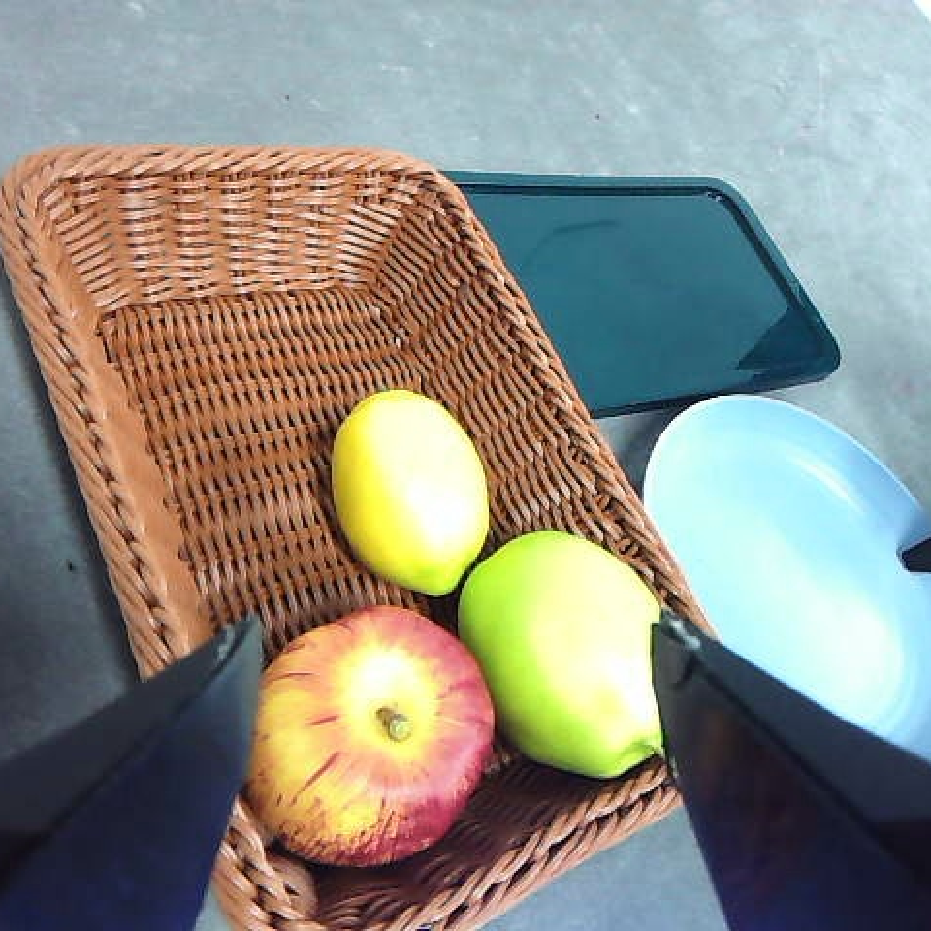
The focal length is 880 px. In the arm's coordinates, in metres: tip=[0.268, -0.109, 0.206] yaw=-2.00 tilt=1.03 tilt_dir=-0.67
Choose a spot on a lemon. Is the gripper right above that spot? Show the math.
Lemon: pixel (410, 489)
Going straight down, the gripper lands at: (232, 890)
Error right in the image ≈ 0.031 m
Error up in the image ≈ 0.117 m
Image right, in the arm's axes = (cos(yaw), sin(yaw)) = (cos(-2.00), sin(-2.00)) = (-0.416, -0.909)
Image up, in the arm's axes = (-sin(yaw), cos(yaw)) = (0.909, -0.416)
Move = error right × image right + error up × image up = 0.031 × (-0.416, -0.909) + 0.117 × (0.909, -0.416) = (0.093, -0.077) m
New position = tip + move = (0.268, -0.109) + (0.093, -0.077) = (0.361, -0.186) m
Distance to move = √(0.093² + (-0.077)²) = 0.121 m
Lined up (within 0.02 m)? 0.121 ≥ 0.02, so no
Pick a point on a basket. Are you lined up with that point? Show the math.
Basket: pixel (97, 388)
Going straight down, the gripper lands at: (232, 890)
Error right in the image ≈ -0.073 m
Error up in the image ≈ 0.129 m
Image right, in the arm's axes = (cos(yaw), sin(yaw)) = (cos(-2.00), sin(-2.00)) = (-0.416, -0.909)
Image up, in the arm's axes = (-sin(yaw), cos(yaw)) = (0.909, -0.416)
Move = error right × image right + error up × image up = -0.073 × (-0.416, -0.909) + 0.129 × (0.909, -0.416) = (0.148, 0.013) m
New position = tip + move = (0.268, -0.109) + (0.148, 0.013) = (0.416, -0.096) m
Distance to move = √(0.148² + 0.013²) = 0.149 m
Lined up (within 0.02 m)? 0.149 ≥ 0.02, so no
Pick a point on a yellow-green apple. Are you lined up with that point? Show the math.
Yellow-green apple: pixel (565, 652)
Going straight down, the gripper lands at: (232, 890)
Error right in the image ≈ 0.081 m
Error up in the image ≈ 0.060 m
Image right, in the arm's axes = (cos(yaw), sin(yaw)) = (cos(-2.00), sin(-2.00)) = (-0.416, -0.909)
Image up, in the arm's axes = (-sin(yaw), cos(yaw)) = (0.909, -0.416)
Move = error right × image right + error up × image up = 0.081 × (-0.416, -0.909) + 0.060 × (0.909, -0.416) = (0.021, -0.099) m
New position = tip + move = (0.268, -0.109) + (0.021, -0.099) = (0.289, -0.208) m
Distance to move = √(0.021² + (-0.099)²) = 0.101 m
Lined up (within 0.02 m)? 0.101 ≥ 0.02, so no
